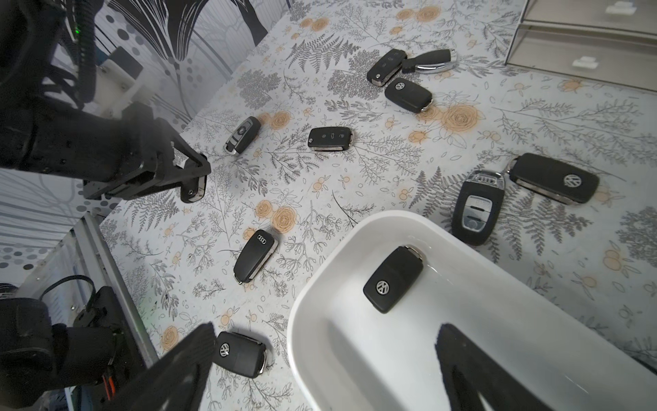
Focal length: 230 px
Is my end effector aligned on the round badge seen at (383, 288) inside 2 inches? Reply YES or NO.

NO.

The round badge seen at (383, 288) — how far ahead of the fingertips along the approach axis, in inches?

4.3 inches.

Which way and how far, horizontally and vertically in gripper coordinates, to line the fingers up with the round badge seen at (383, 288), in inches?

2.2 inches to the right, 3.3 inches down.

